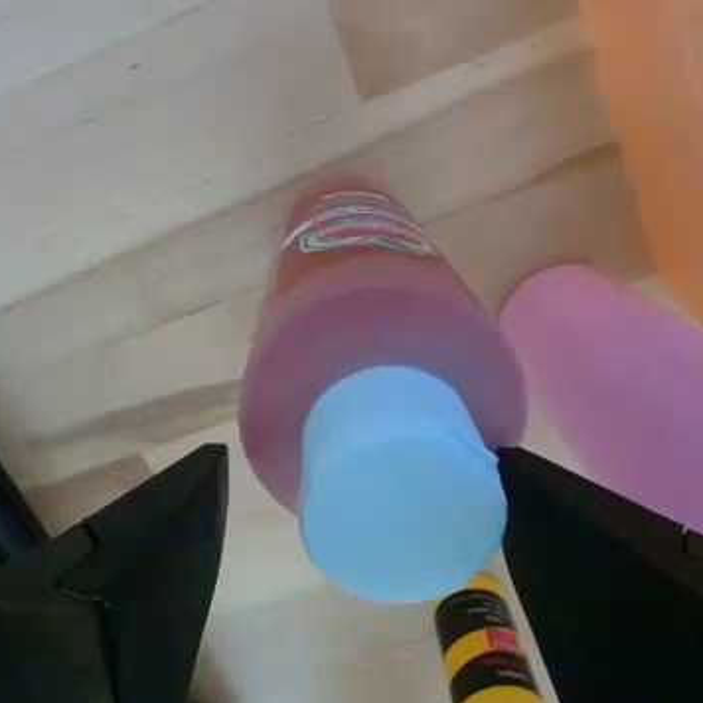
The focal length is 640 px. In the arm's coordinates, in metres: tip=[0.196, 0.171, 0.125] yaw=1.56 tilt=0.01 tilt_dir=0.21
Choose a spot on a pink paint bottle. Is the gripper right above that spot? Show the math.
Pink paint bottle: pixel (384, 403)
Spot straight below the gripper: (359, 473)
Error right in the picture ≈ 0.003 m
Error up in the picture ≈ 0.014 m
Picture right, in the arm's axes = (cos(yaw), sin(yaw)) = (cos(1.56), sin(1.56)) = (0.011, 1.000)
Picture up, in the arm's axes = (-sin(yaw), cos(yaw)) = (-1.000, 0.011)
Move = error right * picture right + error up * picture up = 0.003 * (0.011, 1.000) + 0.014 * (-1.000, 0.011) = (-0.014, 0.003) m
Goal = tip + move = (0.196, 0.171) + (-0.014, 0.003) = (0.182, 0.174) m
Distance to move = sqrt((-0.014)^2 + 0.003^2) = 0.014 m
Lined up (within 0.02 m)? 0.014 < 0.02, so yes
